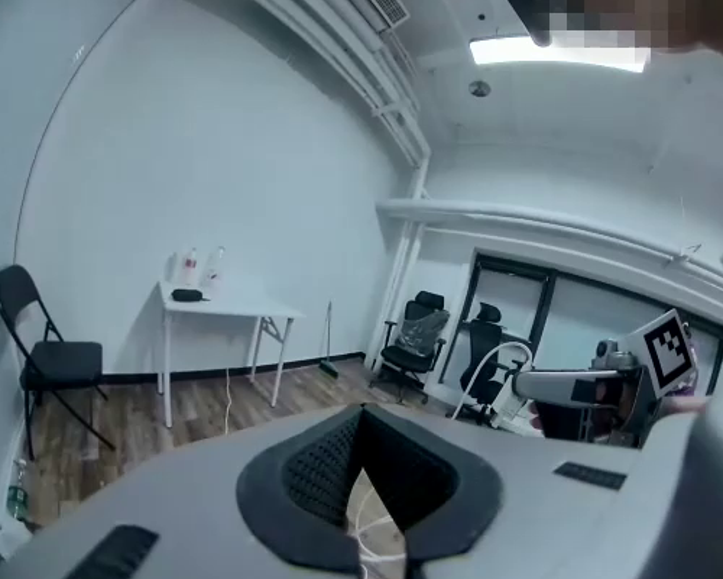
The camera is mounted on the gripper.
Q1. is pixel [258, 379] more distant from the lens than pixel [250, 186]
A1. yes

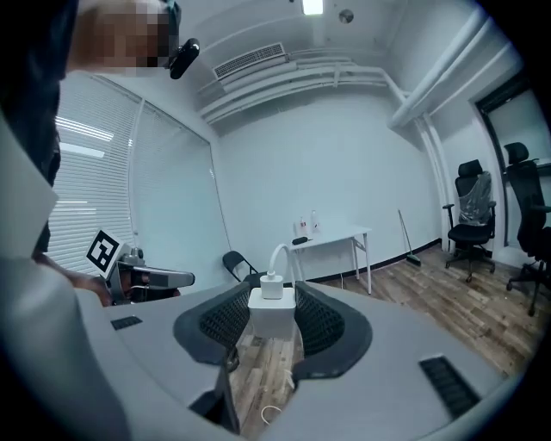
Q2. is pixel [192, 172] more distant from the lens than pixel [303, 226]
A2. no

